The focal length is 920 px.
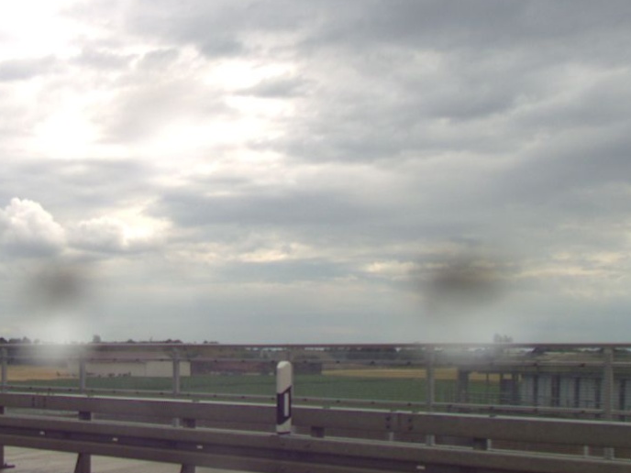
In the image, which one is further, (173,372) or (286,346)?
(173,372)

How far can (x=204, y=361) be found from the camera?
12.0 meters

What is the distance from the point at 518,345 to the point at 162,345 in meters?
4.74

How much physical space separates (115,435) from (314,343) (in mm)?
3587

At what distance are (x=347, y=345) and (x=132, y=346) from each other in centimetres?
337

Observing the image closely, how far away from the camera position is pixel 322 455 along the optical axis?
7.08m

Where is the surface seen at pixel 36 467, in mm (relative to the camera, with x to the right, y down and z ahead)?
(-2993, 2424, 9408)

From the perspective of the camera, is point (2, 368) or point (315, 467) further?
point (2, 368)

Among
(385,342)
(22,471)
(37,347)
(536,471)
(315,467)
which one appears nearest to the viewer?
(536,471)

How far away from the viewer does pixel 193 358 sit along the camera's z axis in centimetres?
1203

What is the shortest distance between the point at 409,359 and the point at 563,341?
64.4 inches

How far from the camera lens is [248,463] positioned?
728cm

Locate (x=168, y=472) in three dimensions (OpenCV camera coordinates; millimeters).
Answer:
(-1470, 2321, 9037)

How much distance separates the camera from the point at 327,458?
706 cm

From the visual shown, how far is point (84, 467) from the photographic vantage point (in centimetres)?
861

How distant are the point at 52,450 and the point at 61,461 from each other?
151 cm

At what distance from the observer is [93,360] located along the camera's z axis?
1304 centimetres

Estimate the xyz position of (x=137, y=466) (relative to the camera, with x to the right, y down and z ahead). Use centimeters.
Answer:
(-189, 239, 952)

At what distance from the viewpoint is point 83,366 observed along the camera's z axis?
42.9 ft

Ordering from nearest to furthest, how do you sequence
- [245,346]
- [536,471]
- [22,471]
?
[536,471], [22,471], [245,346]

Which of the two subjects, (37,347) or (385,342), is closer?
(385,342)

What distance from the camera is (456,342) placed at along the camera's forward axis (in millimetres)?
10308

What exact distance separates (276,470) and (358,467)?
77cm
